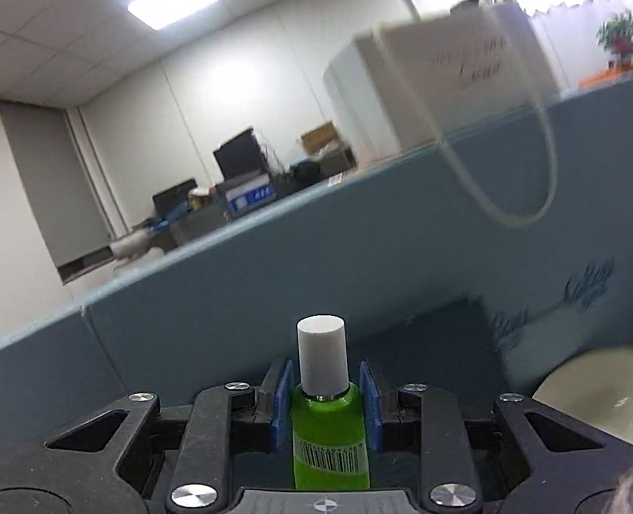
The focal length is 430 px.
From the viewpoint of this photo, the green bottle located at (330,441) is 0.11 meters away.
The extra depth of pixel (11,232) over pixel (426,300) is 2.19 meters.
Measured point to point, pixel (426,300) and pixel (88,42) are 3.43 meters apart.
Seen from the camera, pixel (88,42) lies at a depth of 2.71 meters.
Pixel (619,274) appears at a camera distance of 0.29 meters.
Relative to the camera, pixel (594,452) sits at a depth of 0.06 meters.
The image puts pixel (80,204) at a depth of 3.46 meters.
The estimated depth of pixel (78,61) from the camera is 2.89 meters.
